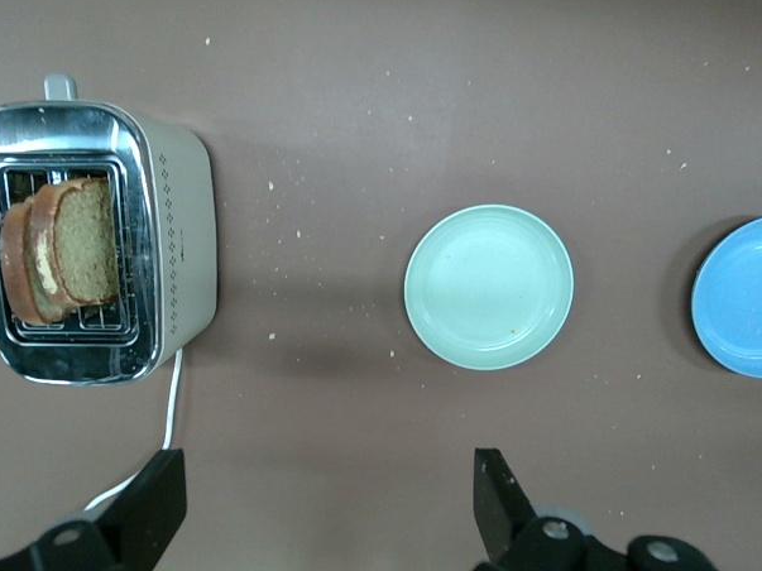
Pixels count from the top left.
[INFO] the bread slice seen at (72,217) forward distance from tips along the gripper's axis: 9 in
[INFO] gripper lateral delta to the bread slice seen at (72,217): left 9 in
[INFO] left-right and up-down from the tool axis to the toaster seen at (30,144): left 10 in / up 6 in
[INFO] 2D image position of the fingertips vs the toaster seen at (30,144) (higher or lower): lower
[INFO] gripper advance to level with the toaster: 10 in
